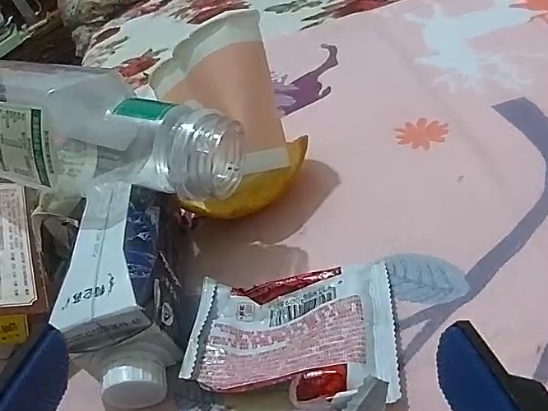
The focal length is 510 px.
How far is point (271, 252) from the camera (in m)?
0.26
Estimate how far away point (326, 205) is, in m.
0.27
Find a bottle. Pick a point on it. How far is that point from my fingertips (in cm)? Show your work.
Where the fingertips would meet: at (256, 339), depth ≈ 12.9 cm
Bottle: at (71, 130), depth ≈ 22.4 cm
Ahead = object depth - fingertip depth = 22.4 - 12.9 = 9.5 cm
Right of the fingertips ≈ -8.5 cm
Down from the fingertips ≈ -6.9 cm
Distance = √(ahead² + right² + down²) = √(9.5² + (-8.5)² + (-6.9)²) = 14.5 cm
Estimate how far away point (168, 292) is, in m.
0.21
